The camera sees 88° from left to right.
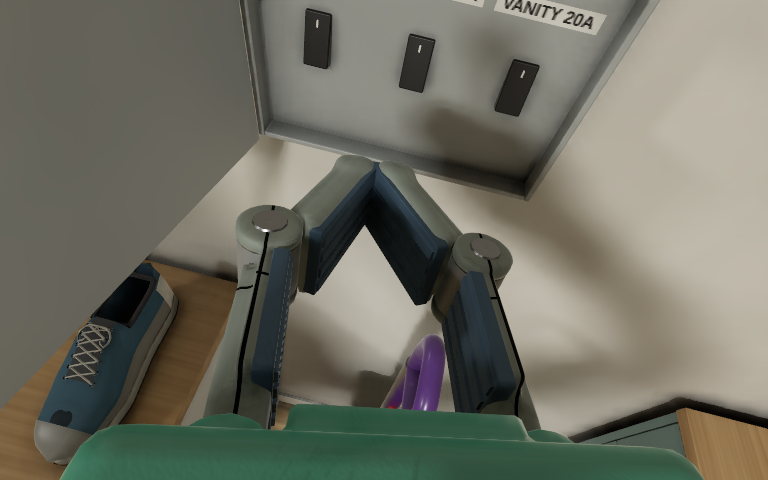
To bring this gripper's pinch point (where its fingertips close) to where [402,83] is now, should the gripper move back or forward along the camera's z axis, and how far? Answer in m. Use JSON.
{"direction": "forward", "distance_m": 0.186}

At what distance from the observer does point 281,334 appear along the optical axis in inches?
2.80

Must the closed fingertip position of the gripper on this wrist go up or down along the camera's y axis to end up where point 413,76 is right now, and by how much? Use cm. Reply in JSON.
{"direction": "up", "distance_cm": 11.4}

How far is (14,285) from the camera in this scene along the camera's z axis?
199mm

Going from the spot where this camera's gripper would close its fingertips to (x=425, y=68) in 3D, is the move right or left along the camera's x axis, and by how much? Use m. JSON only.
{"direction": "right", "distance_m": 0.036}

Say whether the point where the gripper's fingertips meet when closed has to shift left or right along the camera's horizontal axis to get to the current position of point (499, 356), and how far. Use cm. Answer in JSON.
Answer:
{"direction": "right", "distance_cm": 2.6}

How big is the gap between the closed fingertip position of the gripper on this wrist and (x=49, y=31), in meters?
0.163

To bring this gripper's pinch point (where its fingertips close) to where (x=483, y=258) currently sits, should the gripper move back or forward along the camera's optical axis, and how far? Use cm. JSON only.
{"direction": "back", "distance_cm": 3.1}

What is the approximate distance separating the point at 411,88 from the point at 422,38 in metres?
0.037

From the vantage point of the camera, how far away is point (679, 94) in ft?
1.065

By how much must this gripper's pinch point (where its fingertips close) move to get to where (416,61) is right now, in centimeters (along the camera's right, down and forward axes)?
(2.9, -12.3, 17.4)

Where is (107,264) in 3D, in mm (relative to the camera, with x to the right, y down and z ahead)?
(-174, 15, 252)

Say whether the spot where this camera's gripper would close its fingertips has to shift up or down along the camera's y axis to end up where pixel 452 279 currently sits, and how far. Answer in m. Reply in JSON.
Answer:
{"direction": "down", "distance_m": 0.022}

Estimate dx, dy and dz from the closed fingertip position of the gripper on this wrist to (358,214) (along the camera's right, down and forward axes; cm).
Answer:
(-0.3, 0.4, -0.9)

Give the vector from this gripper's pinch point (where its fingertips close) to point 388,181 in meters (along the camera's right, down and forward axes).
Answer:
(0.006, -0.005, -0.009)

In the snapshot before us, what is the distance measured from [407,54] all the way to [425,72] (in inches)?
0.74

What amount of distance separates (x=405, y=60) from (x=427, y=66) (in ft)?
0.056

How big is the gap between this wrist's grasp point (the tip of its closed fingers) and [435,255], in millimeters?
36

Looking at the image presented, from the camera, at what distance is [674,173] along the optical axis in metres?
0.383

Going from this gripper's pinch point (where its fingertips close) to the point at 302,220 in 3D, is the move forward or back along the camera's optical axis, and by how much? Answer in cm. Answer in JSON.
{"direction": "back", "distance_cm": 3.1}
